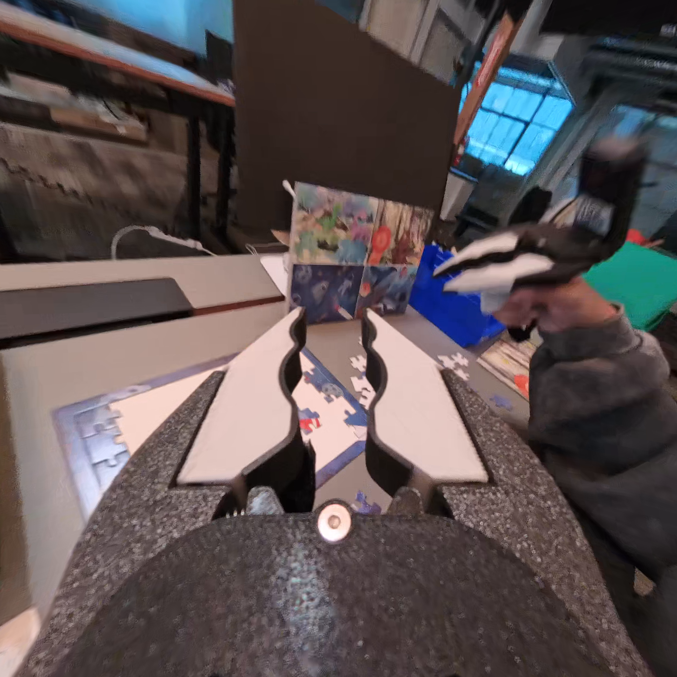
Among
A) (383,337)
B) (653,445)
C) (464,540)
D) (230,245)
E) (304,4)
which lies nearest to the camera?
(464,540)

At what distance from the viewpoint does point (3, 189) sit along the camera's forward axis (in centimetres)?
171.7

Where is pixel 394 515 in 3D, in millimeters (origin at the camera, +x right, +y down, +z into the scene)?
(10, 33, 53)

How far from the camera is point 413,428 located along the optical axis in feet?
0.242

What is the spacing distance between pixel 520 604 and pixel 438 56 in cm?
616.8

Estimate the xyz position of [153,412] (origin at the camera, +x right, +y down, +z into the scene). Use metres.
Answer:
(-0.203, 0.081, 0.312)

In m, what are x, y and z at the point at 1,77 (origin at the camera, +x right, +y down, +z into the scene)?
(-3.045, -2.360, 2.564)

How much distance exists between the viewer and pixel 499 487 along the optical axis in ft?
0.200

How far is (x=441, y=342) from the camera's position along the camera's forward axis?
2.022ft

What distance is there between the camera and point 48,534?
0.217 m

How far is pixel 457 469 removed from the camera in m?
0.064

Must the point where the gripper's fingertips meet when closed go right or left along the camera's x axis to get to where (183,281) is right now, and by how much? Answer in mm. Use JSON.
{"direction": "left", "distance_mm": 272}

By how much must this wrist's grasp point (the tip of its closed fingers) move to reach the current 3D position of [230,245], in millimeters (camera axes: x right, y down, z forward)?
(-759, -636, 1842)

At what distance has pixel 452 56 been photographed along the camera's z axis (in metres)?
4.433

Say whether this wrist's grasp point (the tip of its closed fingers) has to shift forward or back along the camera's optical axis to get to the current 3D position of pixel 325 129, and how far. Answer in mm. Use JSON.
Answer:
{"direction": "forward", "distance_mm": 275}

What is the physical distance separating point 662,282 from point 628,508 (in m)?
1.248

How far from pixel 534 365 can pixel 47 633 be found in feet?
1.561

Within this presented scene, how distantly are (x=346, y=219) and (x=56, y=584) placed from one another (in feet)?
1.632

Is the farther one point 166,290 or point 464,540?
point 166,290

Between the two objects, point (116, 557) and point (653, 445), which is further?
point (653, 445)

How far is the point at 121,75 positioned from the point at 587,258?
69.17 inches

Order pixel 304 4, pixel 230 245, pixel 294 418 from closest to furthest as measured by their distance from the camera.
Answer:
pixel 294 418 → pixel 304 4 → pixel 230 245

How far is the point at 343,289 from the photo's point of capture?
1.725 ft

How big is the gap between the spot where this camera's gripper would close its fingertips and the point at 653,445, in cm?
40.7

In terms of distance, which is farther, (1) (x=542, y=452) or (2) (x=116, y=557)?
(1) (x=542, y=452)

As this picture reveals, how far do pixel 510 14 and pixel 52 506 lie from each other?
1.121 m

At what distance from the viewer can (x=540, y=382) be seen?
1.252ft
